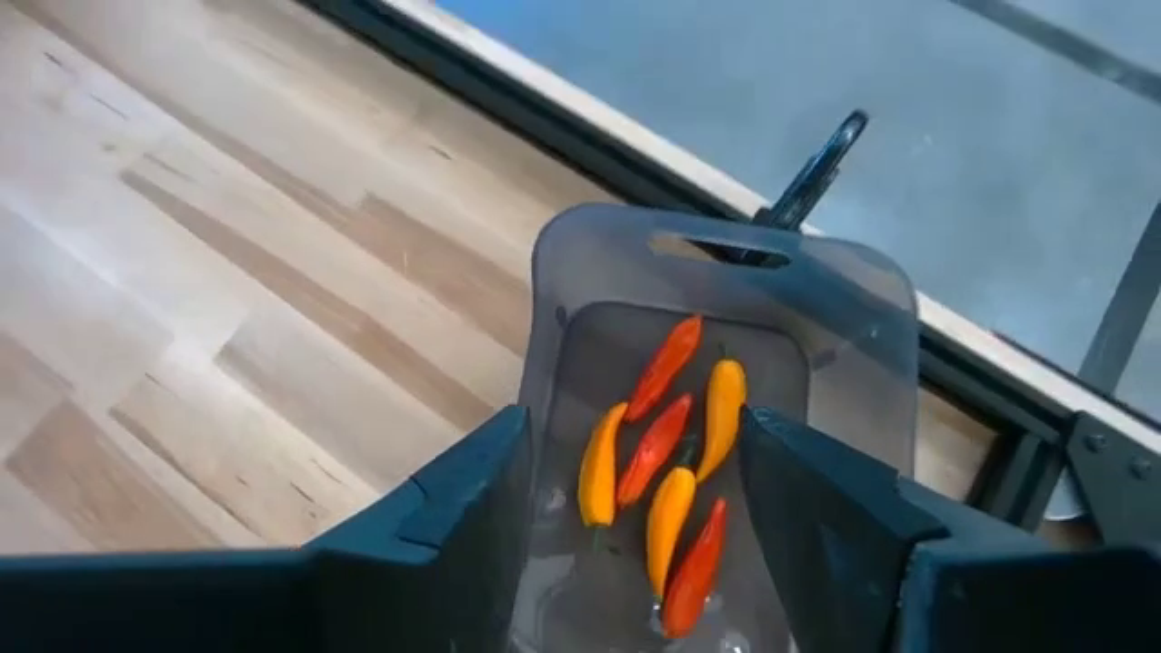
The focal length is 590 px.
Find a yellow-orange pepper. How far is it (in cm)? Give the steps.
Position in the image: (599, 465)
Opposite edges: (593, 525), (606, 412)
Span in pixels = sqrt((606 - 593)^2 + (525 - 412)^2) = 114 px
Actual span: about 4.9 cm
Depth = focal length * actual span / span in pixels = 590 * 4.9 / 114 = 25.4 cm
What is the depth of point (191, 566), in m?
0.034
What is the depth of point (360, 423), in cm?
27.4
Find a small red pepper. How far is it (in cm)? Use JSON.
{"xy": [692, 586], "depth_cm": 24.4}
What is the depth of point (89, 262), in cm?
29.6
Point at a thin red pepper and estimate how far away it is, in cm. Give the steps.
Position in the image: (679, 345)
Opposite edges: (628, 419), (699, 317)
Span in pixels = sqrt((699 - 628)^2 + (419 - 317)^2) = 124 px
Actual span: about 5.9 cm
Depth = focal length * actual span / span in pixels = 590 * 5.9 / 124 = 28.1 cm
